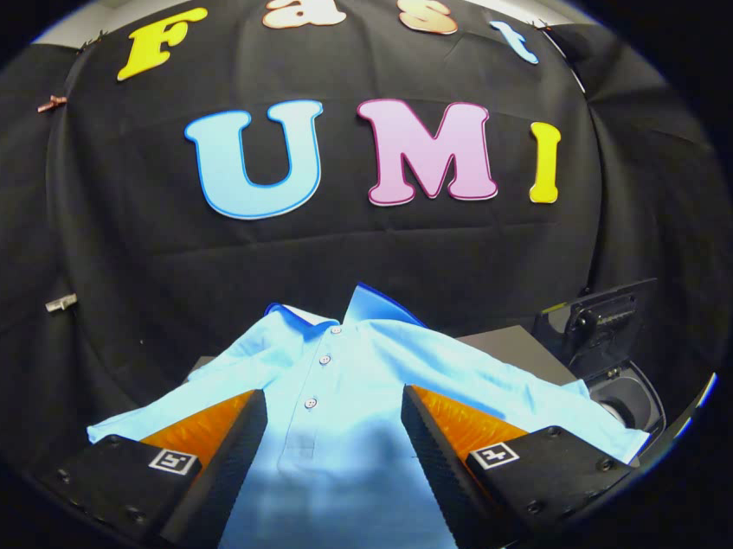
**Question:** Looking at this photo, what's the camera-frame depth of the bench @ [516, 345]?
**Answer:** 275 millimetres

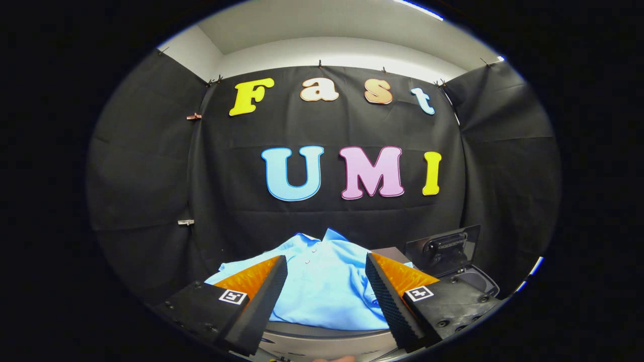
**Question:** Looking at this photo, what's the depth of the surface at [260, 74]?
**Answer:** 769 millimetres

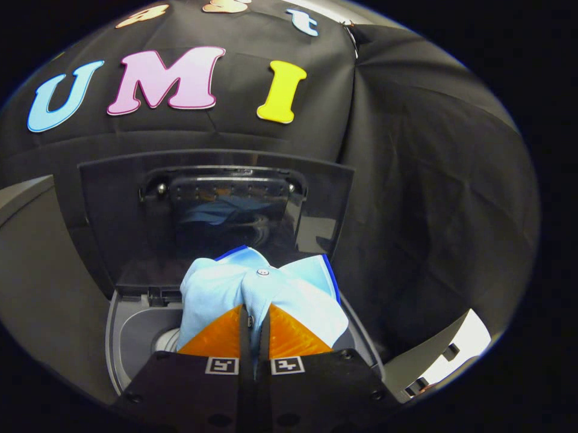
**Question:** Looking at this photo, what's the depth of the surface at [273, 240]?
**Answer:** 265 millimetres

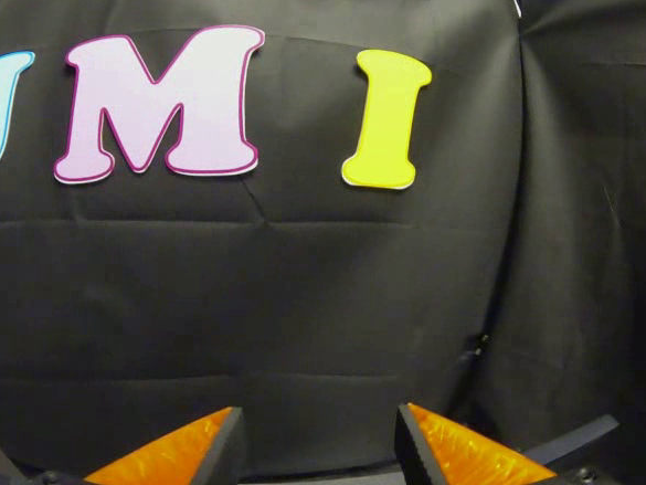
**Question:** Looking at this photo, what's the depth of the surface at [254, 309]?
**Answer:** 649 millimetres

